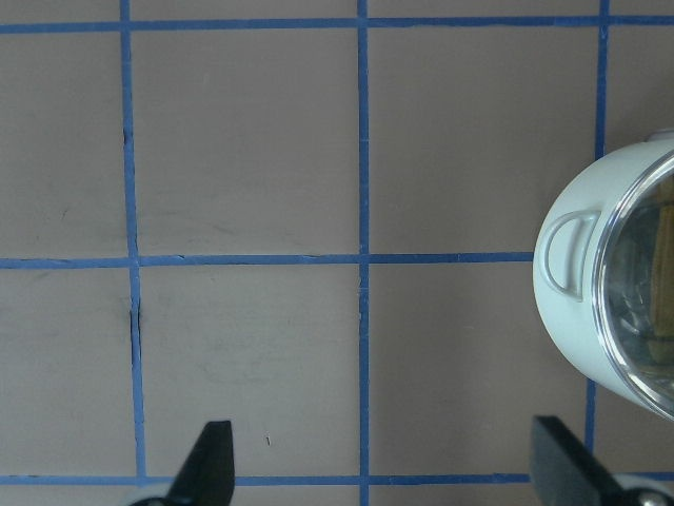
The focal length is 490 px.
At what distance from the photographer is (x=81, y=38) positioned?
496mm

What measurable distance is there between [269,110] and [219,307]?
0.211 metres

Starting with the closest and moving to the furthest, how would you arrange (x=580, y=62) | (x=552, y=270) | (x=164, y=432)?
(x=552, y=270), (x=580, y=62), (x=164, y=432)

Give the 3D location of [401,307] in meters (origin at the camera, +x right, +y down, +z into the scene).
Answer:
(0.063, 0.058, 0.513)

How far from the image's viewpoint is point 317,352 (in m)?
0.517

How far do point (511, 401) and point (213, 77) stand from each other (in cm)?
46.0

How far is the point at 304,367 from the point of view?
518mm

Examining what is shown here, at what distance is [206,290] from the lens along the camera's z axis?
20.22 inches

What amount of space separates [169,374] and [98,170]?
22.7 centimetres

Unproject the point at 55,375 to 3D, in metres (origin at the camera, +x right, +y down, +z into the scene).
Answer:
(-0.307, 0.133, 0.521)

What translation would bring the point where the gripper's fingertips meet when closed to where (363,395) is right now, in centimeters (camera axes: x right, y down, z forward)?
(1.2, 9.5, 35.9)

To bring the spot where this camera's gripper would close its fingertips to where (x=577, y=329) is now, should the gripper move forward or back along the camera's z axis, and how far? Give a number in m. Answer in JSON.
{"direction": "forward", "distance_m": 0.238}

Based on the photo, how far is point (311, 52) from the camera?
495 millimetres

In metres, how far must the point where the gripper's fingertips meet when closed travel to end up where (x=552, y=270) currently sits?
0.315

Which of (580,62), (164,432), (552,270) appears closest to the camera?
(552,270)

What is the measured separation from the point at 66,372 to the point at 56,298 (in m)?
0.080

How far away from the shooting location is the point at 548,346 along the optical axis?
0.514 meters

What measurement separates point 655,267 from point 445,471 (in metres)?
0.295

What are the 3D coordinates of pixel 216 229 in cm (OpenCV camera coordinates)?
(-13.1, -2.4, 50.9)

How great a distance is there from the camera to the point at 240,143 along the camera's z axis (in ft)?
1.648

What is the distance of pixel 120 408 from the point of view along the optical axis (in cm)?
52.3

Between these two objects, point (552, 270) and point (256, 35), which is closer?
point (552, 270)

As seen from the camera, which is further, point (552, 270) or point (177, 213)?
point (177, 213)

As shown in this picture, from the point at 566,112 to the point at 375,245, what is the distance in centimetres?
23.7

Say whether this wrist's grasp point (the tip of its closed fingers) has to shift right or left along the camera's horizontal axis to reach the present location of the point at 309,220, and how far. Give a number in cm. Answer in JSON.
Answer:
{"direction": "left", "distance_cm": 4.6}

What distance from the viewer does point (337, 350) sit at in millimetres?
517
